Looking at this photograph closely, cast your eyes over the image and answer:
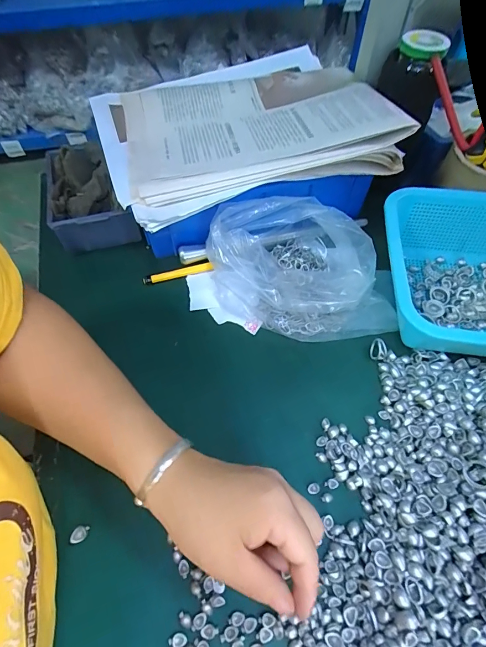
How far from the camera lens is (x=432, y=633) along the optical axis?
23.2 cm

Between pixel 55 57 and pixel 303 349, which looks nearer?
pixel 303 349

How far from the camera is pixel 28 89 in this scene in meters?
2.135

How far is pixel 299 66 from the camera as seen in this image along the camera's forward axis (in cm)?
45.9

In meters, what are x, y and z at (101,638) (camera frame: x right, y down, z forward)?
(-0.096, 0.212, 0.240)

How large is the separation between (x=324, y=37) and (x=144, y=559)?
193.6 centimetres

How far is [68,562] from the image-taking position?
261mm

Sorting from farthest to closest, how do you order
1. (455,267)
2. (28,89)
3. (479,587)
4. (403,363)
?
(28,89) > (455,267) > (403,363) > (479,587)

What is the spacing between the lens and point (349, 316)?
0.375m

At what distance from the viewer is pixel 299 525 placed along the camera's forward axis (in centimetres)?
21.4

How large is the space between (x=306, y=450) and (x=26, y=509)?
208 mm

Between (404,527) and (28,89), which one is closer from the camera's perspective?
(404,527)

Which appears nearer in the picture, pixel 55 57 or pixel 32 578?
pixel 32 578

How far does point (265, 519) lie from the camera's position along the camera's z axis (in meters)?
0.208

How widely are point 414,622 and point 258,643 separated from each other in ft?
0.342

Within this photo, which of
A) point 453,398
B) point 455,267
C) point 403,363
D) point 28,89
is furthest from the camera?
point 28,89

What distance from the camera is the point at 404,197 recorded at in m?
0.380

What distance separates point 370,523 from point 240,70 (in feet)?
1.690

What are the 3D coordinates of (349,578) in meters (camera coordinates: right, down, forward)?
(0.077, 0.185, 0.258)

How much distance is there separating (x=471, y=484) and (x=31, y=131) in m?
2.506

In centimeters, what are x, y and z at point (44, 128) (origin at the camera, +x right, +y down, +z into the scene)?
(-111.0, -109.2, 199.2)

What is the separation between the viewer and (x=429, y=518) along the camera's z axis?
0.892ft

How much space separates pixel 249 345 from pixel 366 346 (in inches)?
4.77
